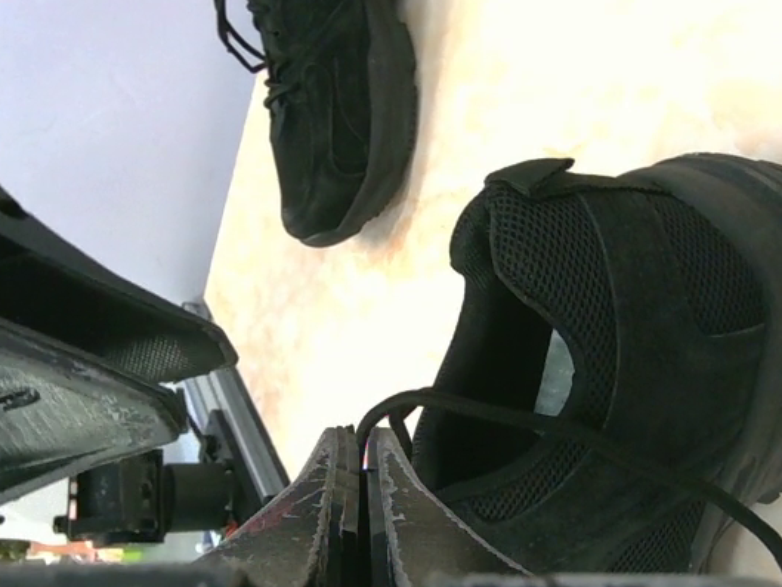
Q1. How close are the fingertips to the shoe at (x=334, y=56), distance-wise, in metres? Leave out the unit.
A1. 0.301

